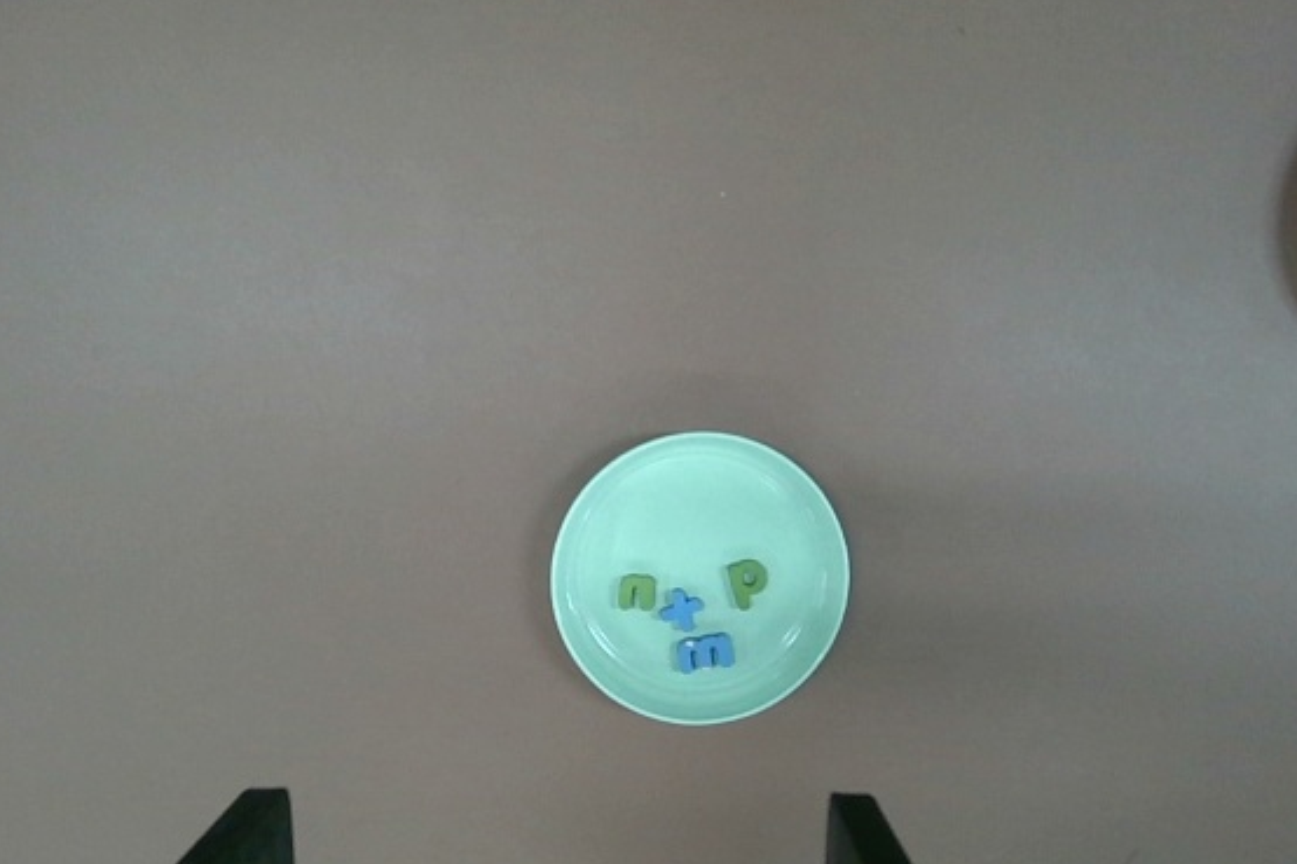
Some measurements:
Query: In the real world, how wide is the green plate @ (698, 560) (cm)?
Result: Roughly 20.0 centimetres.
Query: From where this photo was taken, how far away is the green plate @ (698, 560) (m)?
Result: Looks like 0.628 metres.
